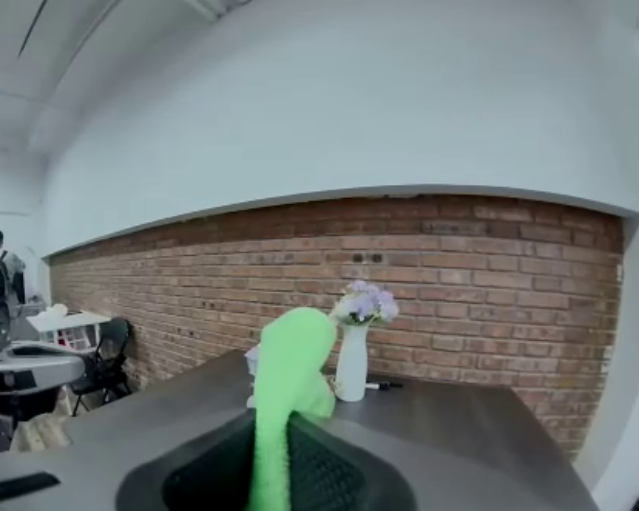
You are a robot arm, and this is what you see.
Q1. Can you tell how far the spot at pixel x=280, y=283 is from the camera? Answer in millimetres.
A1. Its depth is about 989 mm.

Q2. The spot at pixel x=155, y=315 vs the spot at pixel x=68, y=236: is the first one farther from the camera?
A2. No

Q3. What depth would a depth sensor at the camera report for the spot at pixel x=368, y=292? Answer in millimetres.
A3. Roughly 653 mm.

